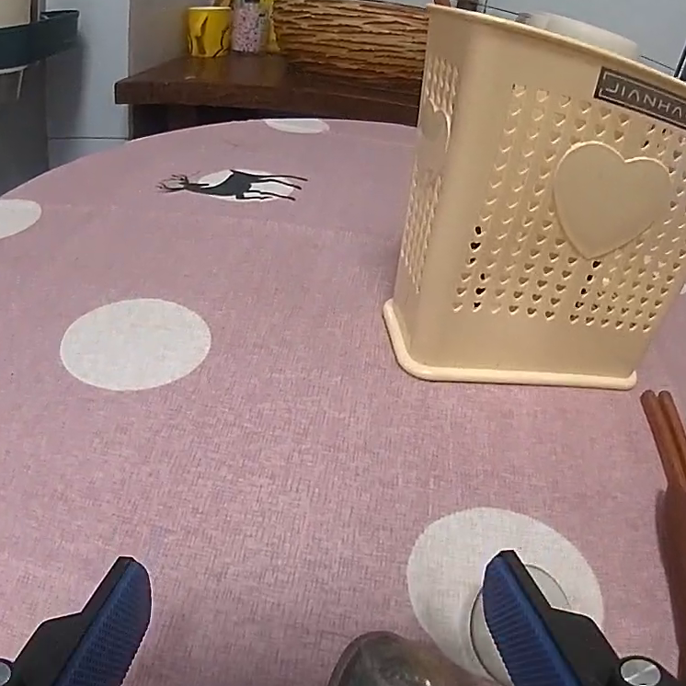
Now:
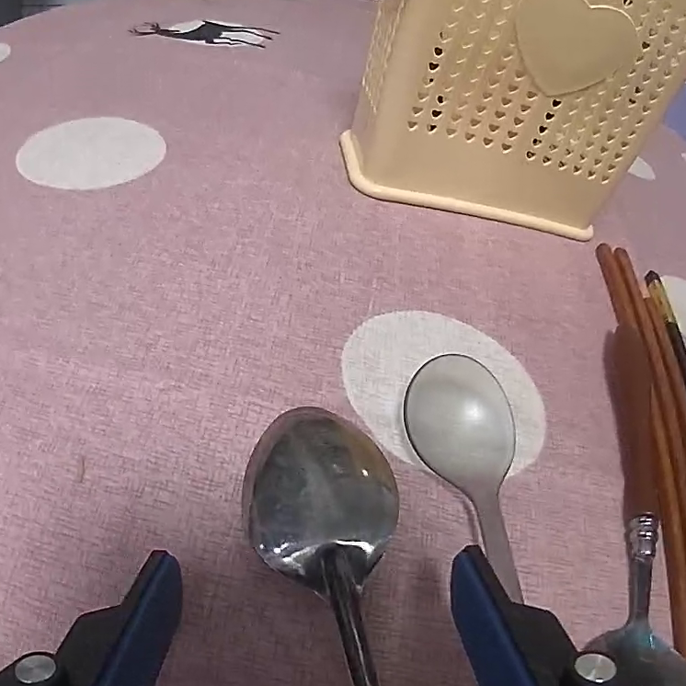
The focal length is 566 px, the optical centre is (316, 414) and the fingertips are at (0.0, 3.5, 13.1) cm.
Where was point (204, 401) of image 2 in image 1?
[278, 632]
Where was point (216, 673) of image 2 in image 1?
out of view
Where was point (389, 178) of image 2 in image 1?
[436, 358]
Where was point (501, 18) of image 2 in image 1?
[539, 188]
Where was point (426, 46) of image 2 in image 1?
[466, 225]
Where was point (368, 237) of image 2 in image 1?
[420, 429]
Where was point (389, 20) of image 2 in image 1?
[426, 196]
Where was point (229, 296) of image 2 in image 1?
[292, 514]
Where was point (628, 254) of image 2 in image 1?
[671, 396]
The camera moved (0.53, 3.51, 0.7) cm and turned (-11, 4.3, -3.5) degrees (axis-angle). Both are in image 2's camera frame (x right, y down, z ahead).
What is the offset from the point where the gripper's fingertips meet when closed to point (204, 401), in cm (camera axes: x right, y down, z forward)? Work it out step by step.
Match in image 1: (278, 632)
Lens distortion: too large to triangulate
Estimated depth ≈ 15.6 cm
Right of the camera = (x - centre x) · depth / focal length = (204 - 316) · 15.6 / 566 = -3.1 cm
Down from the camera = (y - centre y) · depth / focal length = (401 - 414) · 15.6 / 566 = -0.4 cm
Offset = (right, down, depth) - fingertips = (-3.1, -0.4, 15.6) - (0.0, 3.5, 13.1) = (-3.1, -3.9, 2.5) cm
Would closing now pinch that exact spot? no
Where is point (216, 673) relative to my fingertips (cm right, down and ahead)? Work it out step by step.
Match in image 1: out of view, so can't triangulate
Estimated depth ≈ 11.5 cm
Right of the camera ≈ -2.2 cm
Down from the camera ≈ 5.8 cm
Offset = (right, down, depth) - fingertips = (-2.2, 5.8, 11.5) - (0.0, 3.5, 13.1) = (-2.2, 2.3, -1.6) cm
Would closing now pinch that exact spot? no
